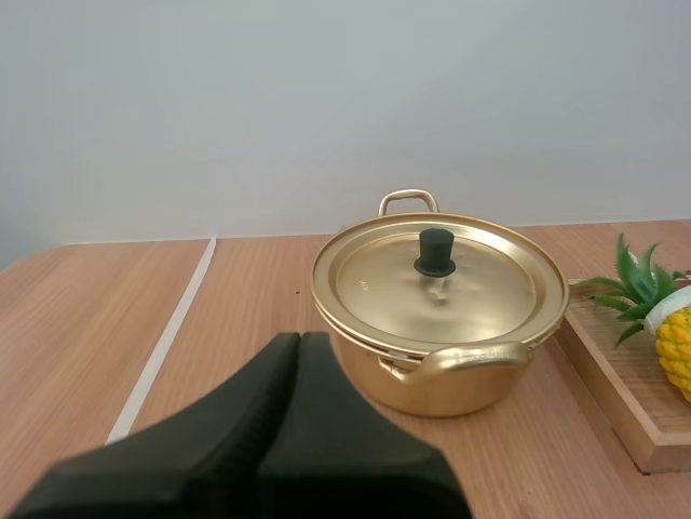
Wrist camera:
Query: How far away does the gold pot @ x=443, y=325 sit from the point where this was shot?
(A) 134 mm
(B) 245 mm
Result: B
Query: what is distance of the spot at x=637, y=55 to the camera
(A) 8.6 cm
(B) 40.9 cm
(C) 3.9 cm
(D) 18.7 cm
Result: B
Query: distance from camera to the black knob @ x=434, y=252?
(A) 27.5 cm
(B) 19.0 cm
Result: A
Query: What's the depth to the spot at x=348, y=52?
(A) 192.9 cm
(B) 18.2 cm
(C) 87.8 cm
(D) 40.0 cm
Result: D
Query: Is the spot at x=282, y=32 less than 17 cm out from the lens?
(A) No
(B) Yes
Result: A
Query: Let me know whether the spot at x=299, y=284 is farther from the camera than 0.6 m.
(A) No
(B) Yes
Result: A
